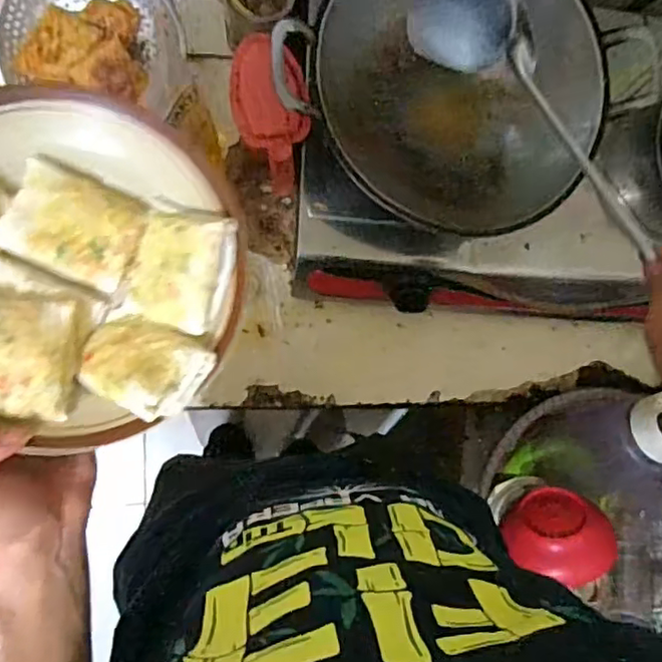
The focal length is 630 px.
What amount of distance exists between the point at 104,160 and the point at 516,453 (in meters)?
0.722

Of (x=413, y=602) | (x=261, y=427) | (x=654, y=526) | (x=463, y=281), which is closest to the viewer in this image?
(x=413, y=602)

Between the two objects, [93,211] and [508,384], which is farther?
[508,384]

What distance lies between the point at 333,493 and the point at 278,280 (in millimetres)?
421

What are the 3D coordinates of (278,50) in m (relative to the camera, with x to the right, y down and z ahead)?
(-0.047, -0.250, 0.581)

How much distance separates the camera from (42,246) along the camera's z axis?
14.90 inches

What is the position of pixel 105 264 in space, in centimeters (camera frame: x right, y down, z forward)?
(-13.6, -3.9, 38.7)

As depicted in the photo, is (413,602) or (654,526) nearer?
(413,602)

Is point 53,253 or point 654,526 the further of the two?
point 654,526

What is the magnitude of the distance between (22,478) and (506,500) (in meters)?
0.694

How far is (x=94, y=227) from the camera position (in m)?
0.379

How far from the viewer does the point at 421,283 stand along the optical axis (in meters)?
0.757

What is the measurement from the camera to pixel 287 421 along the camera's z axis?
54.11 inches

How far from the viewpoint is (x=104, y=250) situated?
1.264ft

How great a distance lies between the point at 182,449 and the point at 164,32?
0.869 metres

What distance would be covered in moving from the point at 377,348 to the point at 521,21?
43.7cm

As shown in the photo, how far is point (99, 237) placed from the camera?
38.3 centimetres

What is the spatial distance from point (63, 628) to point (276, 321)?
1.624ft

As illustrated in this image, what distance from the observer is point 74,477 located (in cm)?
38.5

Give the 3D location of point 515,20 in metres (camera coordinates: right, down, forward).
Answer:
(0.149, -0.249, 0.521)

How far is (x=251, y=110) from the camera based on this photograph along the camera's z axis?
0.698 metres

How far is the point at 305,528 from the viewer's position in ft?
1.259

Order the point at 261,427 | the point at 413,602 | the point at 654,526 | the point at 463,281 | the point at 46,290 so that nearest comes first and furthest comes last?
the point at 413,602
the point at 46,290
the point at 463,281
the point at 654,526
the point at 261,427
